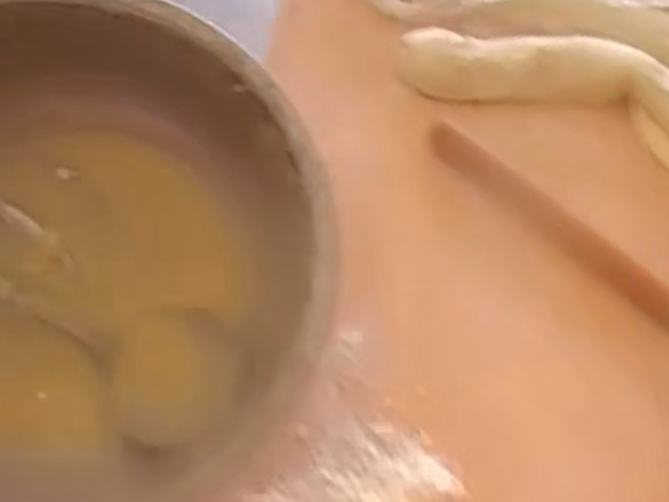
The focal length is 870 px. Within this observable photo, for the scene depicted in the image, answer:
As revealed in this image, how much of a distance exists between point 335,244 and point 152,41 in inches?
7.15

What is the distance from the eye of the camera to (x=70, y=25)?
58.5 centimetres

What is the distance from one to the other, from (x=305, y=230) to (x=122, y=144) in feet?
0.528

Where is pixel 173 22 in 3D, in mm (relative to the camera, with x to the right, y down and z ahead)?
(-103, -146, 556)

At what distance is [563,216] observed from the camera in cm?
75.2

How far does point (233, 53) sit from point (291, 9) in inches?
19.35

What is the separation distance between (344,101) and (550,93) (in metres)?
0.207

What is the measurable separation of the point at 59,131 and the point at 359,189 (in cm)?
30.1

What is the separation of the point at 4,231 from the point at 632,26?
644 millimetres

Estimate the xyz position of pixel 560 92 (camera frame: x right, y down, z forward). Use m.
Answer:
(0.220, -0.154, 0.844)

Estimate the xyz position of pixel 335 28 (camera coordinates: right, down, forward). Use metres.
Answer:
(0.001, -0.244, 0.951)

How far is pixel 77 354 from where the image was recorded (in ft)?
1.891

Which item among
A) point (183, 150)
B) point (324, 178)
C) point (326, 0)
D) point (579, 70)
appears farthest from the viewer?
point (326, 0)

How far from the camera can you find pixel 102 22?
1.868 feet

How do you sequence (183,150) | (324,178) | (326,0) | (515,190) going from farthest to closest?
(326,0) > (515,190) > (183,150) > (324,178)

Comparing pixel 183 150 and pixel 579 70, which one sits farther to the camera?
pixel 579 70

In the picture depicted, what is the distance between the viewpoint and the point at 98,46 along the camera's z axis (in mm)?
585

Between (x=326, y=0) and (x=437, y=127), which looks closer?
(x=437, y=127)

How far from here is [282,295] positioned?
22.25 inches

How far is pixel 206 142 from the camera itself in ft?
1.932

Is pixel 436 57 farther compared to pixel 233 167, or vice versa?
pixel 436 57

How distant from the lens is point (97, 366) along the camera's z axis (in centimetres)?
57.8

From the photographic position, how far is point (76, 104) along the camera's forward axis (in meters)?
0.615
